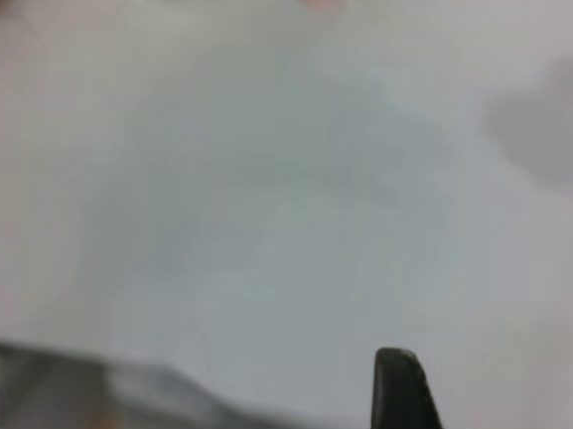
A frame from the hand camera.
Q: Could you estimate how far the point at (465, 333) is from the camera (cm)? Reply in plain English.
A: Measured from the camera, the point at (465, 333) is 33.7 cm away.
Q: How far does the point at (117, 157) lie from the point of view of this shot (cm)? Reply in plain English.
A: From the lens, the point at (117, 157) is about 36.8 cm away.
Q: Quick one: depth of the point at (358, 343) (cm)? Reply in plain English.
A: The point at (358, 343) is at a depth of 36.2 cm.
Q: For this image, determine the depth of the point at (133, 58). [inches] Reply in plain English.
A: The point at (133, 58) appears at a camera distance of 13.3 in.
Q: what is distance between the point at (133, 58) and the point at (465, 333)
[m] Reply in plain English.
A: The point at (133, 58) and the point at (465, 333) sit about 0.239 m from each other.
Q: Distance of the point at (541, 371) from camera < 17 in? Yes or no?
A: yes
